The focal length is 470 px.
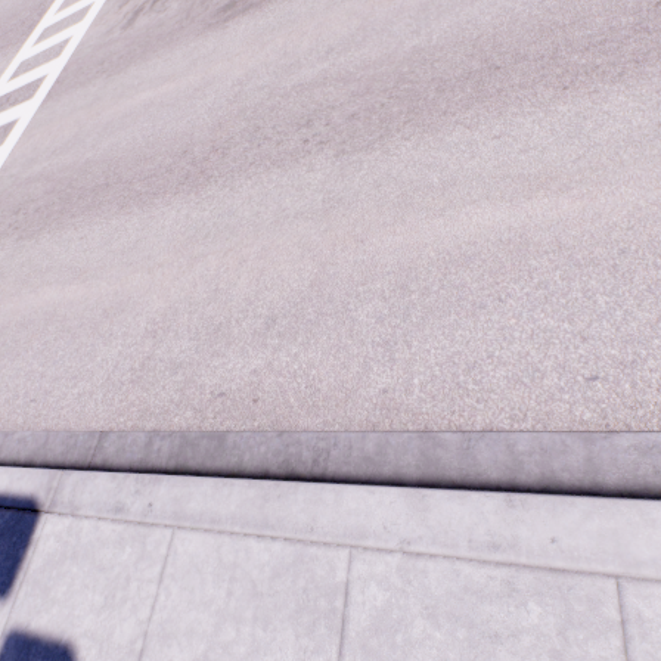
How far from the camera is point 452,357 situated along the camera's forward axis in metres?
3.19

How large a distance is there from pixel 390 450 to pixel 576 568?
1159 mm

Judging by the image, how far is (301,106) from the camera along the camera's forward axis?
5.52m

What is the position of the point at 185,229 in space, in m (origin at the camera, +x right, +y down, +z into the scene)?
(-1.61, -1.10, 5.22)

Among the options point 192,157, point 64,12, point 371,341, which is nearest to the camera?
point 371,341

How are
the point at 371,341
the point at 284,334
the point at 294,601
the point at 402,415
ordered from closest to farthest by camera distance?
the point at 294,601 → the point at 402,415 → the point at 371,341 → the point at 284,334

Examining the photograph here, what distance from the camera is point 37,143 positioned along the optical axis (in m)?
8.38

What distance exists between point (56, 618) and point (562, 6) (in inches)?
257

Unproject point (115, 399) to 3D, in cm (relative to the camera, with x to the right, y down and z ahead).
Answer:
(-198, 64, 429)

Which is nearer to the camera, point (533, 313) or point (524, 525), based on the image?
point (524, 525)

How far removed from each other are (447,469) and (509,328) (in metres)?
1.04

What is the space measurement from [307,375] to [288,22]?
18.4 feet

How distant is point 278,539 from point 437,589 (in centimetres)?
95

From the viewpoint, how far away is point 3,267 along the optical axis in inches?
257

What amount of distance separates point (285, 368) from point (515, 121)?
2.82m

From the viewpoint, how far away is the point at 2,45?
43.8ft

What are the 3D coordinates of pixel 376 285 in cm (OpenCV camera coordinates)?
(36, -35, 376)

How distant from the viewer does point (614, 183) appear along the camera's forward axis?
339 centimetres

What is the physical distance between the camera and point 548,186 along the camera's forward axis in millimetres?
3597

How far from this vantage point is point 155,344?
175 inches

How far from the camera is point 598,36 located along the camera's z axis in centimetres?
419

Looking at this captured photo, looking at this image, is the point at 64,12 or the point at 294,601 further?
the point at 64,12

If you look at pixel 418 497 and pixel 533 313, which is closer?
pixel 418 497
